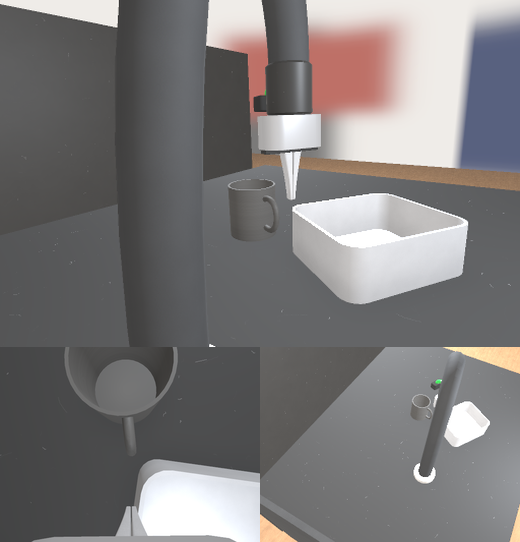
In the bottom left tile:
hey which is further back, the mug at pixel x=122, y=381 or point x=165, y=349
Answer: the mug at pixel x=122, y=381
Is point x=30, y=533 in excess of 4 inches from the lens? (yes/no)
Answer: yes
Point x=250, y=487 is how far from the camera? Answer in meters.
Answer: 0.215 meters
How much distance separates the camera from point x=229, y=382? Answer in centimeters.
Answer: 21.1 centimeters
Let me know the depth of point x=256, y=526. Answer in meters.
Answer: 0.218 meters
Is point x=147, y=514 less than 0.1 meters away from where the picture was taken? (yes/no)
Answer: no
